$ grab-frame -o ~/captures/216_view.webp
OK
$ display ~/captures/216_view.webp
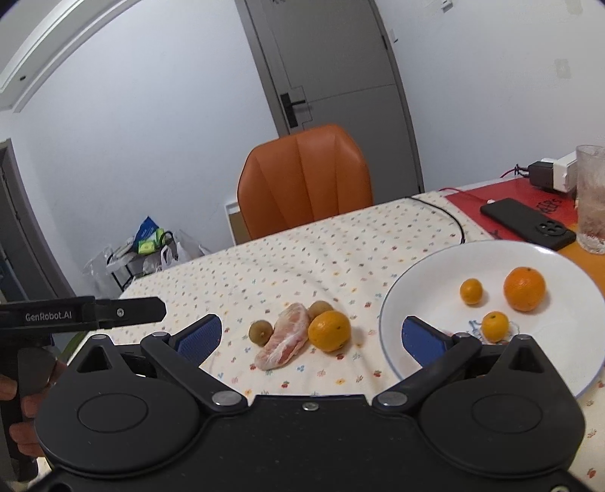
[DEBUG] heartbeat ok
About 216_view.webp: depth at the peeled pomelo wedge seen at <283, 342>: 26 cm
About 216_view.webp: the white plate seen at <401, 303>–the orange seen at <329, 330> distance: 7 cm
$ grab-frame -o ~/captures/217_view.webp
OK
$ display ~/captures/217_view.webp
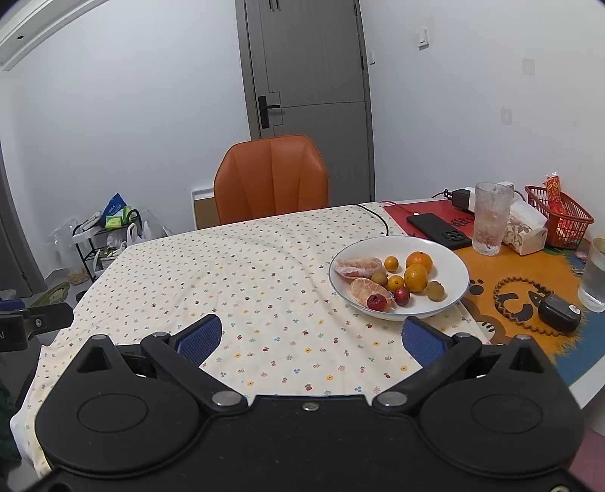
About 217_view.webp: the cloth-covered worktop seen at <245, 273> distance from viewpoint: 50 cm
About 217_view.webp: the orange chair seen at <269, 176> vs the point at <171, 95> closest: the orange chair seen at <269, 176>
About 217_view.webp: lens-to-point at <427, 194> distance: 136 cm
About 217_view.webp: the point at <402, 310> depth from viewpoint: 36 cm
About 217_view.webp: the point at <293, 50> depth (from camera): 162 cm
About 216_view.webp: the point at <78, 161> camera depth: 167 cm
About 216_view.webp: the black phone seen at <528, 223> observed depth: 31 cm
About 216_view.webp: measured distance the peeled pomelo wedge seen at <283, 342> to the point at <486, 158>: 115 cm
